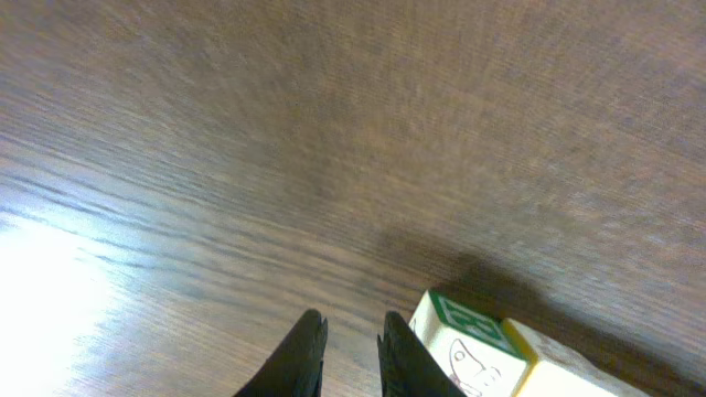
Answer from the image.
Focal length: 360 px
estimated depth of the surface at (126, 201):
13.9cm
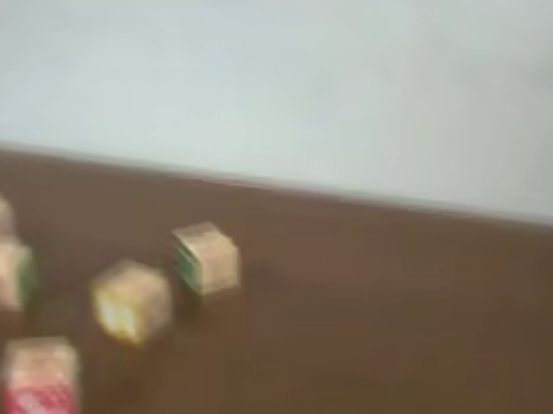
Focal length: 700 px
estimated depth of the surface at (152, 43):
62.9cm
